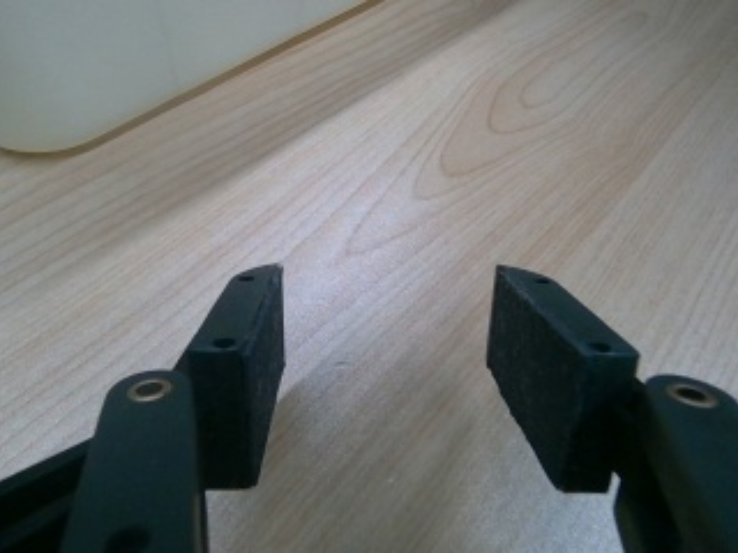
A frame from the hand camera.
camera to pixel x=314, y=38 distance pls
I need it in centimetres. 20.1 cm
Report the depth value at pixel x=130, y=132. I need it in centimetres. 15.8 cm
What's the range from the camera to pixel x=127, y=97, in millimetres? 150 mm
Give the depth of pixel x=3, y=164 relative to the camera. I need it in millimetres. 145 mm
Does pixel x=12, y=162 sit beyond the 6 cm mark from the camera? Yes
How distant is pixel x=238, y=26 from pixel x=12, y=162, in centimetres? 8.4 cm
